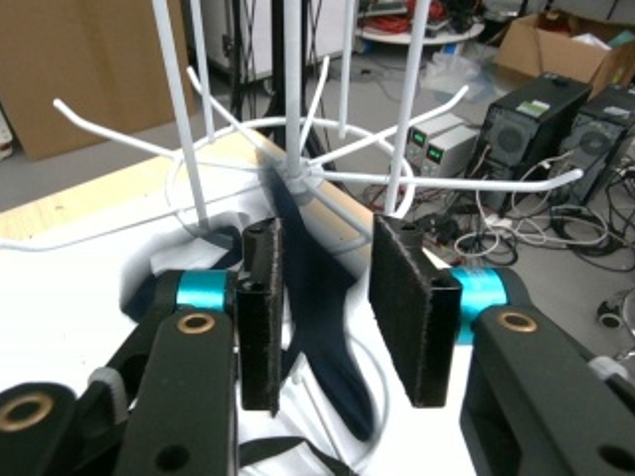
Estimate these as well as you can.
The distance between the lens and point [425, 441] is 0.31 m.
The range from the camera to point [578, 274] is 1.36 m.
Looking through the camera, point [16, 350] is about 0.33 m away.
Point [368, 223] is at a depth of 0.50 m.
Point [147, 106] lies at roughly 1.82 m from the camera.
Point [578, 274] lies at a distance from point [425, 441] of about 1.27 m.
The 3D distance between point [610, 177] and point [483, 157] comes to 0.47 m.
From the viewpoint of this photo, point [610, 177] is 1.57 m away.
